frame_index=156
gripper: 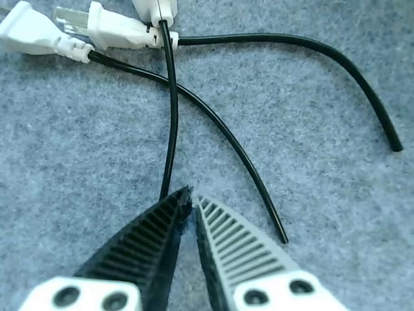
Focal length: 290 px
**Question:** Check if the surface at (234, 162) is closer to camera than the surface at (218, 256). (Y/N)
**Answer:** N

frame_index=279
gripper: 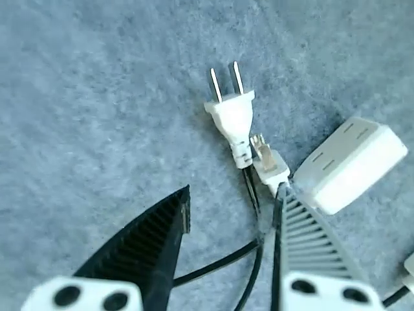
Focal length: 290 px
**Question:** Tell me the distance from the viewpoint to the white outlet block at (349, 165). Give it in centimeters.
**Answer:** 13.6

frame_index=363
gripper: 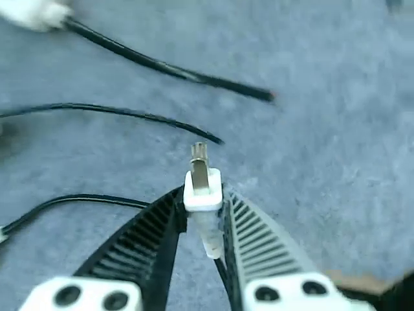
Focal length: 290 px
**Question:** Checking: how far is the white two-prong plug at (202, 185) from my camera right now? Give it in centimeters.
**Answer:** 11.5

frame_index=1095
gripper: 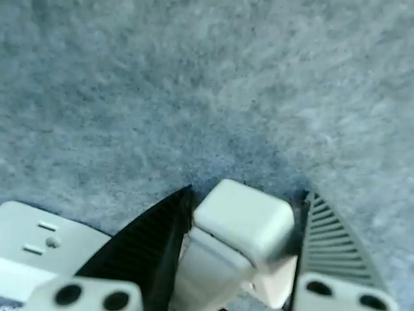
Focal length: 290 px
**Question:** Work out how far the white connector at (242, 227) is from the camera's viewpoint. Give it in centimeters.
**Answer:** 9.9

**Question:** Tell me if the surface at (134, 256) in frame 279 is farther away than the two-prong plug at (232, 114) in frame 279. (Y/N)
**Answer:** N

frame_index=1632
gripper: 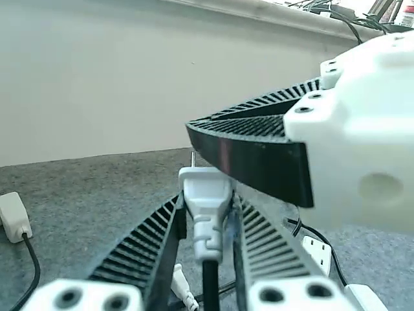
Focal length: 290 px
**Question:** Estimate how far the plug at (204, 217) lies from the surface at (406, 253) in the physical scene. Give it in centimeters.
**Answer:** 34.9

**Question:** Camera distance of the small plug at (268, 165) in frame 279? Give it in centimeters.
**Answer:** 15.5

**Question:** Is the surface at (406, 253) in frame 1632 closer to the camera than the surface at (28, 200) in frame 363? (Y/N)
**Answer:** N

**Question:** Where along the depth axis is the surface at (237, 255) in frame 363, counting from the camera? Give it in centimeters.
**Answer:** 8.8

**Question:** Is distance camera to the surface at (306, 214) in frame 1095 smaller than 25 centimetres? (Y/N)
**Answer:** Y

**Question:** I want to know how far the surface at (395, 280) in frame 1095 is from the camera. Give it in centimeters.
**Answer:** 14.4

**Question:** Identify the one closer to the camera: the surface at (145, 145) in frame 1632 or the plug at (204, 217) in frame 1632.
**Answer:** plug at (204, 217) in frame 1632

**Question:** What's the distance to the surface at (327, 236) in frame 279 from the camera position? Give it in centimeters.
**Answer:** 9.6

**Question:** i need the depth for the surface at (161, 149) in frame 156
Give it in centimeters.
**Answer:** 13.3

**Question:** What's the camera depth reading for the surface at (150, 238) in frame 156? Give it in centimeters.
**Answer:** 9.8

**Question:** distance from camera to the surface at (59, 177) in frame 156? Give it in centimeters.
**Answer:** 13.3

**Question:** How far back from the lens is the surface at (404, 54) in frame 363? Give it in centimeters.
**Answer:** 14.9

